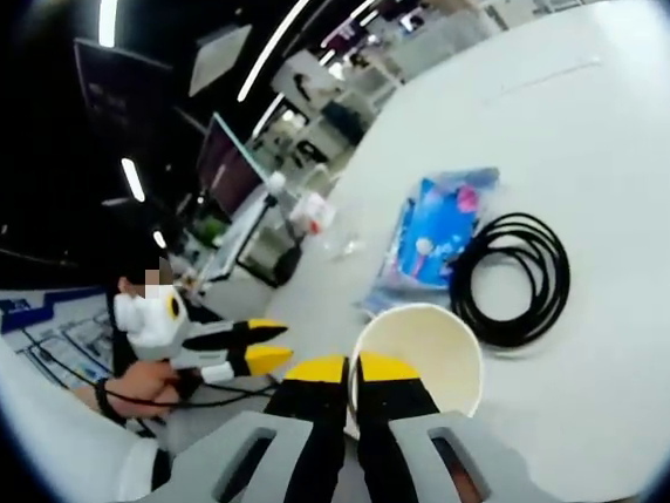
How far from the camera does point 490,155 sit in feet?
0.915

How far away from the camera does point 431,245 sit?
249 millimetres

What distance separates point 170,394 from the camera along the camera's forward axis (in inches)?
8.19

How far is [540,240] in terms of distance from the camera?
0.153 metres

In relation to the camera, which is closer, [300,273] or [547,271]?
[547,271]

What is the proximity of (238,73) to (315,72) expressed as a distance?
151.8 cm

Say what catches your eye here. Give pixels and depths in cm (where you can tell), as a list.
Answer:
- white paper cup [422,352]: 11.1 cm
- coiled black cable [512,277]
- blue plastic packet [438,225]: 25.9 cm

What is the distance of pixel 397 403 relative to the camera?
6.5cm

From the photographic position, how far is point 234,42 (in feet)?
6.733

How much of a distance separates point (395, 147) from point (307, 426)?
1.959 ft

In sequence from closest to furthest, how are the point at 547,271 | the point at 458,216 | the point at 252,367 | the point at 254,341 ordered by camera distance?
the point at 547,271 < the point at 252,367 < the point at 458,216 < the point at 254,341

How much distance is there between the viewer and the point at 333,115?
3205 mm

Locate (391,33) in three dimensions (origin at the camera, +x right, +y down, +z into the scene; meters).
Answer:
(0.739, -2.939, 2.321)

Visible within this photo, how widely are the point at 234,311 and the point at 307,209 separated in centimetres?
155.0

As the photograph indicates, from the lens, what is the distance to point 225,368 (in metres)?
0.207

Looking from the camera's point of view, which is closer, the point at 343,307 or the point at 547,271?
the point at 547,271

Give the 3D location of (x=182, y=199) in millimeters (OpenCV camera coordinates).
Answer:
(-2807, -915, 3863)

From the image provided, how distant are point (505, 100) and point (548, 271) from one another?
356 millimetres
